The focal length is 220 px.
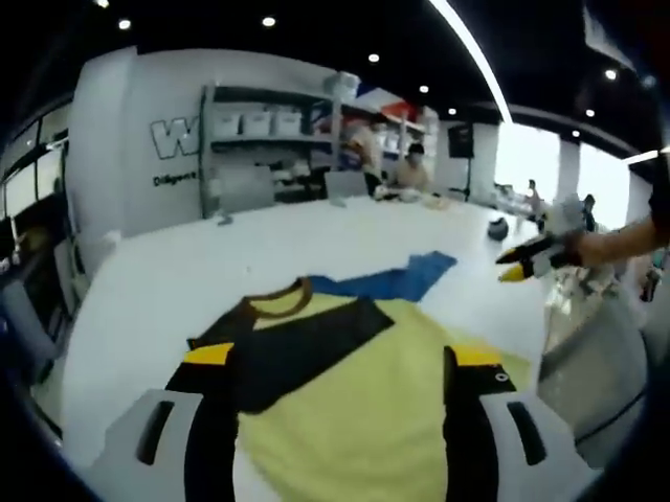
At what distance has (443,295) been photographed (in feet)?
1.417

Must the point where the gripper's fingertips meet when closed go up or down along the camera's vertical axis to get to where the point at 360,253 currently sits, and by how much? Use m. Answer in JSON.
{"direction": "up", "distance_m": 0.048}

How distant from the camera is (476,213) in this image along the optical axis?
4.261 feet

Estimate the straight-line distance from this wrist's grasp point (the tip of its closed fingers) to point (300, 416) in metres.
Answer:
0.152

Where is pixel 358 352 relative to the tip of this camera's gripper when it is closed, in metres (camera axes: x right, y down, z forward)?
(0.027, 0.088, 0.162)

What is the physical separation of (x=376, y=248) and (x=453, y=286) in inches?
10.23

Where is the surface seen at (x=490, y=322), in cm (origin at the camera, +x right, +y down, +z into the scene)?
(28.5, 13.4, 34.1)

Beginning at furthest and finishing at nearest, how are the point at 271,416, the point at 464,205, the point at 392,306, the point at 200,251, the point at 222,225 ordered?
1. the point at 464,205
2. the point at 222,225
3. the point at 200,251
4. the point at 392,306
5. the point at 271,416

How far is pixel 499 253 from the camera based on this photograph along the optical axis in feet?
2.175

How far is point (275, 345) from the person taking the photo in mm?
285

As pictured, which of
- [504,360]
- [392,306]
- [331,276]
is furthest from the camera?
[331,276]

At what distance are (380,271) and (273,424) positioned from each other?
409 mm

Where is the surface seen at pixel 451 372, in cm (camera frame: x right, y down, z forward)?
(4.8, 5.2, 7.8)

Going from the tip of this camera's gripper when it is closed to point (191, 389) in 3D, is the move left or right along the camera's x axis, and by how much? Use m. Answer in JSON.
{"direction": "left", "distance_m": 0.055}

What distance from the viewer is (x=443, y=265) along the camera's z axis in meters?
0.562

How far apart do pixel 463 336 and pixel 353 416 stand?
22.9 cm

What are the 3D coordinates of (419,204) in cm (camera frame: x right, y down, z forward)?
(50.8, -31.2, 136.1)

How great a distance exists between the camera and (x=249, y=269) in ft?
1.653

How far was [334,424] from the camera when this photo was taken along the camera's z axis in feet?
0.619

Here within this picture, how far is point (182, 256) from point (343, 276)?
0.476 m

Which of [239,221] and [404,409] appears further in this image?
[239,221]

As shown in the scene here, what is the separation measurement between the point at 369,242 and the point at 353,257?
135mm

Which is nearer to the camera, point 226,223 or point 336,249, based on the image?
point 336,249

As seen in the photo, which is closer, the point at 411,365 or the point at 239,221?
the point at 411,365

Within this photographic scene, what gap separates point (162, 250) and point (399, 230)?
854mm

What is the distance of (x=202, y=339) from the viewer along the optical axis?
27.0cm

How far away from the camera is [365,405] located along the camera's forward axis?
21.2cm
